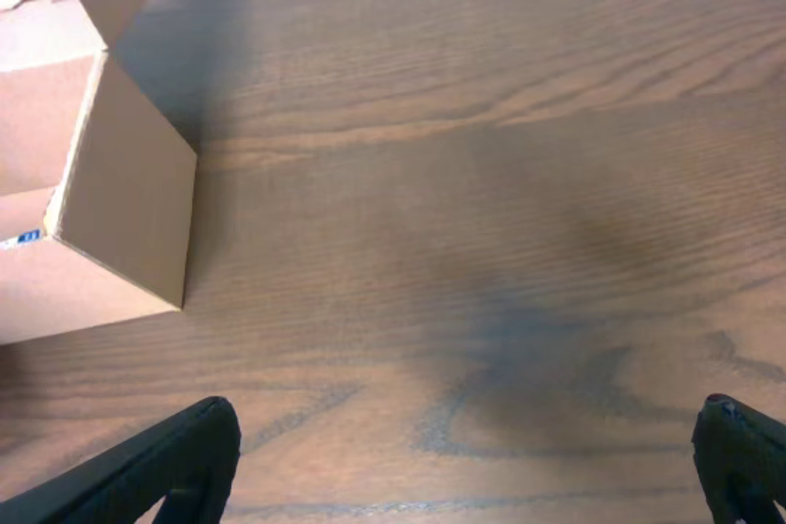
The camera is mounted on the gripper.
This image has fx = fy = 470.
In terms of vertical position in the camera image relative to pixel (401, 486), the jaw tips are further up.
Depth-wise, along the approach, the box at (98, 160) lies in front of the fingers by 7.1 inches.
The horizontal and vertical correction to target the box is 7.8 inches left and 0.6 inches up.
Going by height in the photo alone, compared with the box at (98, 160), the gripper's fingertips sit lower.
